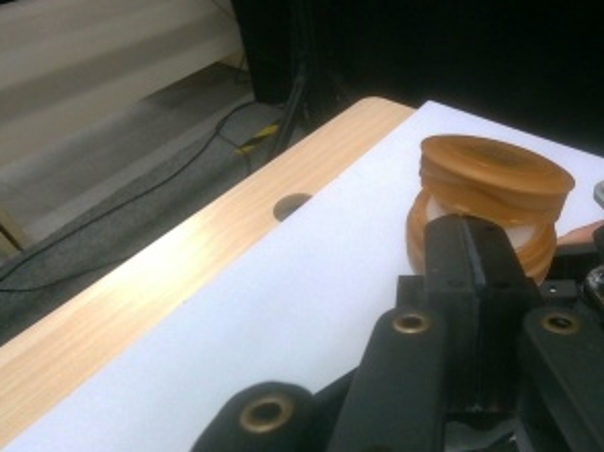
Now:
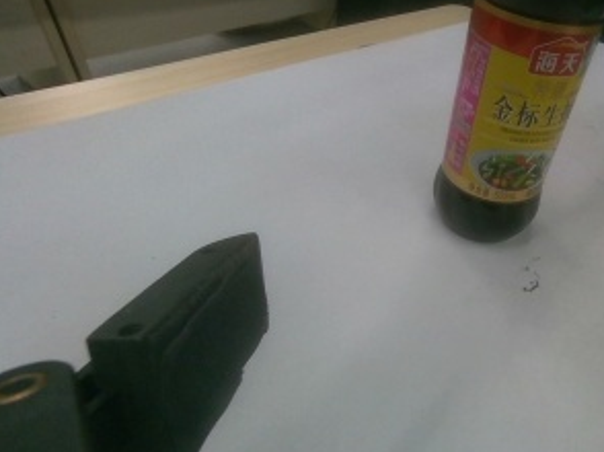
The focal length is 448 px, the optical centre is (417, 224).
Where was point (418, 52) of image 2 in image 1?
[338, 212]
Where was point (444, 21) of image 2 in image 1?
[360, 133]
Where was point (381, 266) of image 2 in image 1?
out of view
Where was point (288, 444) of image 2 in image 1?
out of view
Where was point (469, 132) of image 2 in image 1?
out of view
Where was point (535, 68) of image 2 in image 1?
out of view
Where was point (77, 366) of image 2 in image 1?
out of view
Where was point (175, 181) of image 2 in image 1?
out of view
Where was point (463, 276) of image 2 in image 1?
out of view
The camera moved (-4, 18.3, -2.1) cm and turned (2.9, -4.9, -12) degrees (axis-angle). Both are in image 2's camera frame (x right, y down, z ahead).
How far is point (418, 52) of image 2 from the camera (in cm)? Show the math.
Same point in image 1: (338, 212)
Lens distortion: small
Corrected for the turn = (338, 212) rotated by (-2.9, 4.9, 12) degrees = (379, 223)
Shift in y = 223 - 52 = 171 px
Pixels from centre = 223 - 224 = -1 px
Depth = (focal length * move down - pixels from centre * move ahead) / shift = (448 * 18.3 - (-1) * (-2.1)) / 171 = (8198.4 - 2.1) / 171 = 8196.3 / 171 = 47.9 cm
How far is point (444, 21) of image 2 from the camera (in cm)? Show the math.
Same point in image 1: (360, 133)
Lens distortion: small
Corrected for the turn = (360, 133) rotated by (-2.9, 4.9, 12) degrees = (416, 151)
Shift in y = 151 - 21 = 130 px
Pixels from centre = 151 - 224 = -73 px
Depth = (focal length * move down - pixels from centre * move ahead) / shift = (448 * 18.3 - (-73) * (-2.1)) / 130 = (8198.4 - 153.3) / 130 = 8045.1 / 130 = 61.9 cm
